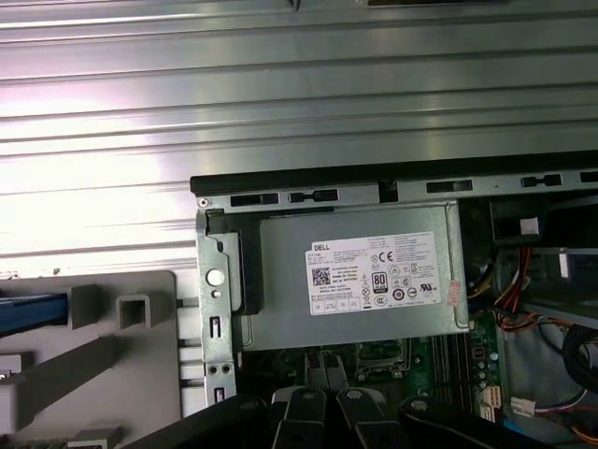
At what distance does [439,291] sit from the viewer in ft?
0.711

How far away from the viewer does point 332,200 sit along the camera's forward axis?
0.209m

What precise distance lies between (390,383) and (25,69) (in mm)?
487

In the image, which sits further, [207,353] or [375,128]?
[375,128]

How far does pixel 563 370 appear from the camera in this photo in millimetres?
367

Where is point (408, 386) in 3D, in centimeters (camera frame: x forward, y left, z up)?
(35.0, -10.5, -15.0)

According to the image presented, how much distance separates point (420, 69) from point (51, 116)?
389 millimetres

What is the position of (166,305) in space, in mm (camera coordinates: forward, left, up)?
(362, 130, -75)

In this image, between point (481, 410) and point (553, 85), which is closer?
point (481, 410)

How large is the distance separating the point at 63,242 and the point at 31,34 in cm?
22.2

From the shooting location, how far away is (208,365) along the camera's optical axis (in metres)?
0.197

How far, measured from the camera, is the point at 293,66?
0.386m

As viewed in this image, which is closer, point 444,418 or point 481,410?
point 444,418

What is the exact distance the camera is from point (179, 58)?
38.4cm

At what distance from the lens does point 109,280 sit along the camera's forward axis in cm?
36.6

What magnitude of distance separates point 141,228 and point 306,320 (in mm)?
235

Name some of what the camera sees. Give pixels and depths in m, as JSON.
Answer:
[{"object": "PC case", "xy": [308, 181], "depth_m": 0.208}, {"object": "grey fixture", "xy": [139, 383], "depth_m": 0.360}, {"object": "disk", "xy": [33, 312], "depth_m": 0.285}]

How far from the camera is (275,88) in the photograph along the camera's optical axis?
1.261ft
